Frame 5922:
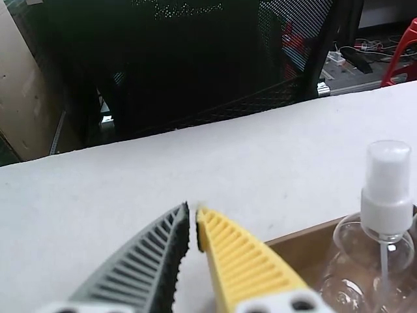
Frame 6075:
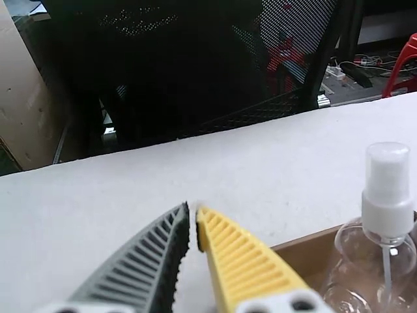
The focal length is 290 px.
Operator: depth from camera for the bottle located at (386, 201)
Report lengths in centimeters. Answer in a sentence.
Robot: The bottle located at (386, 201) has a depth from the camera of 14.9 cm.
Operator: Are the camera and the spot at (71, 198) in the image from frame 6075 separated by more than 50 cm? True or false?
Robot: False.
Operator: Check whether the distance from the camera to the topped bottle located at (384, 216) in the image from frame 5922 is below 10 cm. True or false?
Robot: False.
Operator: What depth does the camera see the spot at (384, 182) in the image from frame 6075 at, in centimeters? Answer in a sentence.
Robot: The spot at (384, 182) in the image from frame 6075 is at a depth of 14.6 cm.
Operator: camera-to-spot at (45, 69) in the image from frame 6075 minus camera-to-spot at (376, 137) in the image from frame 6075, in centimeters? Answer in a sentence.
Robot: Measured from the camera, the spot at (45, 69) in the image from frame 6075 sits behind the spot at (376, 137) in the image from frame 6075 by 134.0 cm.
